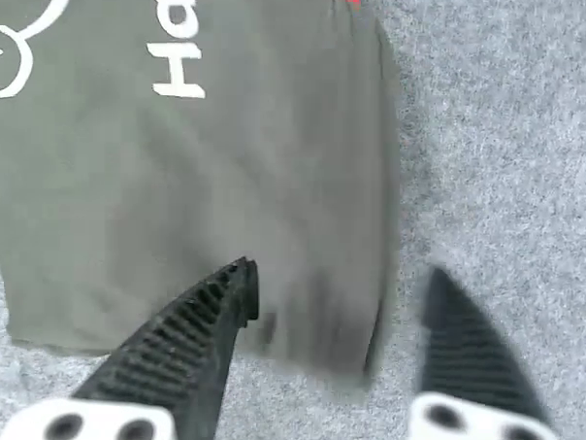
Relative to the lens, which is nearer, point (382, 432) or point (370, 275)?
point (370, 275)

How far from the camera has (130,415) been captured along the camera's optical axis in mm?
64

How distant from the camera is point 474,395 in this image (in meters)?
0.07

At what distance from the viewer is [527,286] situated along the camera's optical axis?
24.3 cm

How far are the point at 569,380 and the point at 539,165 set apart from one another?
0.424ft

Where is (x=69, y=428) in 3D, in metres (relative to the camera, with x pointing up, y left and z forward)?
(-0.030, 0.032, 0.062)

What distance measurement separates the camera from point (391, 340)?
0.24 m

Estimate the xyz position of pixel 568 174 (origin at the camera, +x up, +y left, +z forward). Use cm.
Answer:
(2.4, -14.1, 23.0)

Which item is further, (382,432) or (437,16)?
(382,432)

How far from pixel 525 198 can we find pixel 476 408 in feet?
0.62

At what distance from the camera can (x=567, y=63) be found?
0.711ft

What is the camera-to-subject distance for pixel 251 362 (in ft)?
0.78

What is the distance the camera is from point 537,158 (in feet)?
0.74

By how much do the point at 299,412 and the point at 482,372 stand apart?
0.19 metres

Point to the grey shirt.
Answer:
(176,161)

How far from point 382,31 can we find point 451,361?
0.554ft

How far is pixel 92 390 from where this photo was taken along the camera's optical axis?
6.9cm
